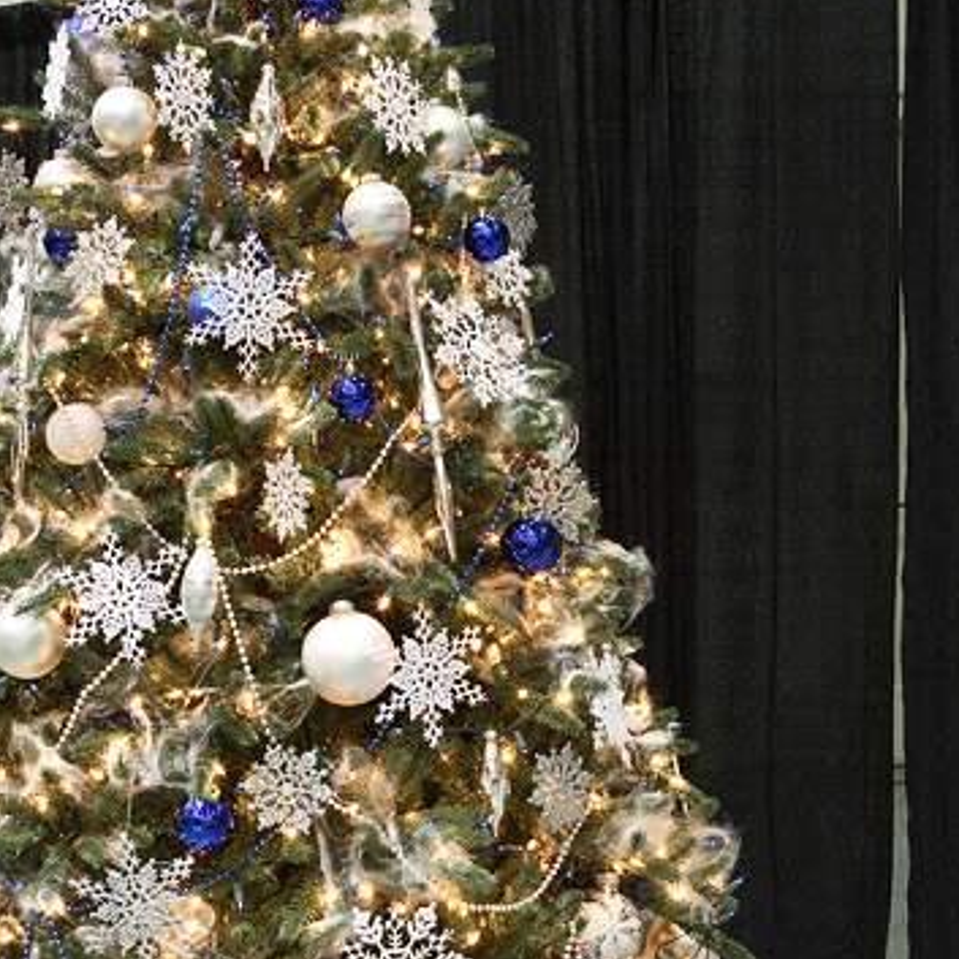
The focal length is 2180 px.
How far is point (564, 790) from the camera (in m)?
1.881
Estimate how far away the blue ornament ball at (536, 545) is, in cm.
188.6
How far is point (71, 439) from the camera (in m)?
1.828
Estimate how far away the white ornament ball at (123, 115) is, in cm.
185.4
